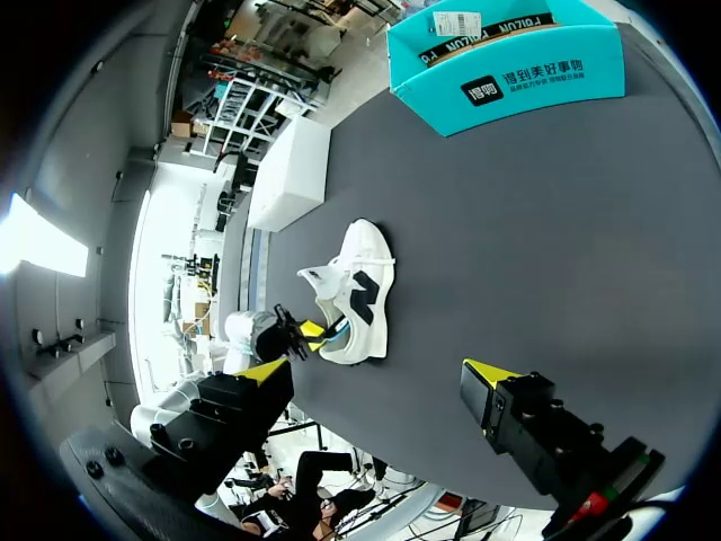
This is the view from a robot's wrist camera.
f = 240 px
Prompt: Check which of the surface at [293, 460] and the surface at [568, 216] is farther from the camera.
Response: surface at [293, 460]

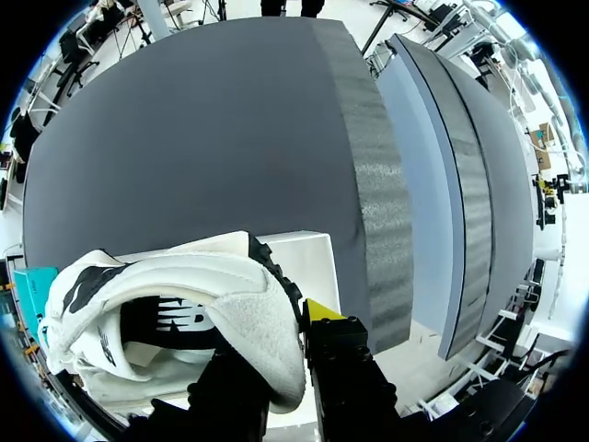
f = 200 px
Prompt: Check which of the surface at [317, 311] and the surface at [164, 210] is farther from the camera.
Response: surface at [164, 210]

